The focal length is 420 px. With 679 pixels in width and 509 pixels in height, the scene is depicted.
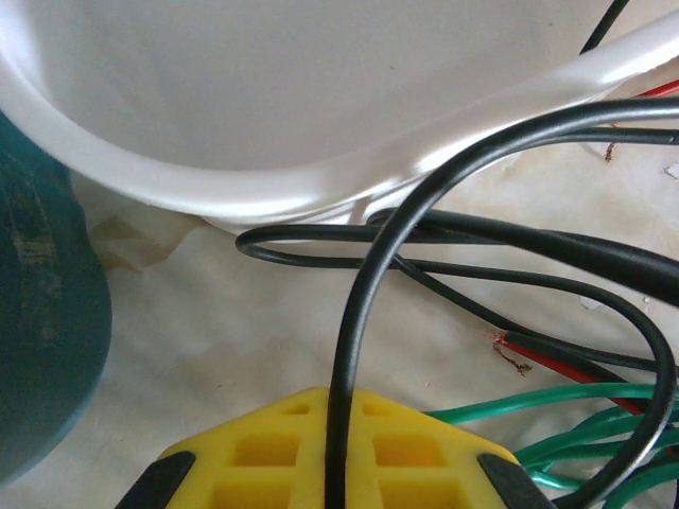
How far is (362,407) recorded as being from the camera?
82 mm

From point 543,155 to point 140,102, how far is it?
12.8cm

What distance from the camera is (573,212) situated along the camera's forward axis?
0.408 feet

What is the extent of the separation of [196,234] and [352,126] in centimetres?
5.8

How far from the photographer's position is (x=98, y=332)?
0.360ft

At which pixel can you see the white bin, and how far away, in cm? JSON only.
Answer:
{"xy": [212, 191], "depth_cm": 5.7}

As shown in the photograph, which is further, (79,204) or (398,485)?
(79,204)

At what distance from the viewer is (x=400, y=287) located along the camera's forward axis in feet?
0.393

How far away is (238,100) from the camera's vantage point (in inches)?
5.18

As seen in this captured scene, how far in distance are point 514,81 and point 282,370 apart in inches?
4.53

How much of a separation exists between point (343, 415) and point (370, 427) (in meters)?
0.012

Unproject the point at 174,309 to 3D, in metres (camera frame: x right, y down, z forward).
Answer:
(-0.045, 0.015, 0.119)

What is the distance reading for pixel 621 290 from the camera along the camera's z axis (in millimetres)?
119

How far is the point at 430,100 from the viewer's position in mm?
131

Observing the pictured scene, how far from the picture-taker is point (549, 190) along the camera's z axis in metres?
0.126

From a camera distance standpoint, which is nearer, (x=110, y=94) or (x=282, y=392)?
(x=282, y=392)

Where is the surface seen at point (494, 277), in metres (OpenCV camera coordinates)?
(0.046, 0.005, 0.118)

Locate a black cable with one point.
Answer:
(355,318)

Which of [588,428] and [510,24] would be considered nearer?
[588,428]
